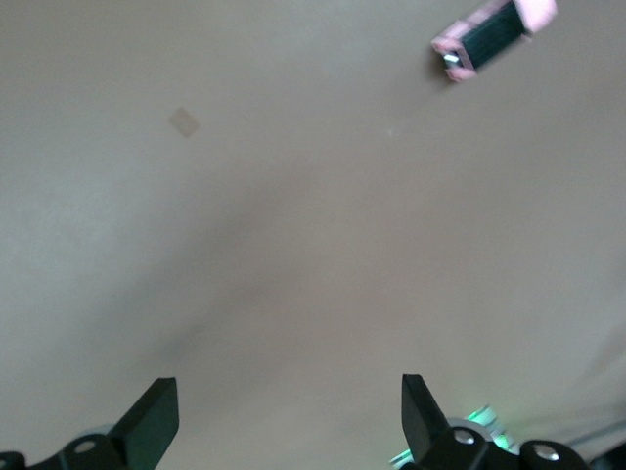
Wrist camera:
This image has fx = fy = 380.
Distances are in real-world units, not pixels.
distance from the spot at pixel 30,265 to the spot at pixel 509,273 is roughly 65 cm
Comparing how far the spot at pixel 489,446 and the spot at pixel 509,273 are from the camera, the nearer is the spot at pixel 489,446.
The segment joining the spot at pixel 239,368 and the spot at pixel 489,446 has a length of 51 cm.
Taking depth into account, the spot at pixel 231,230 and the spot at pixel 489,237 are 35 cm apart.
The depth of the spot at pixel 29,418 is 56 cm.
Comparing the spot at pixel 239,368 with the spot at pixel 30,265, the object at greater depth is the spot at pixel 239,368.
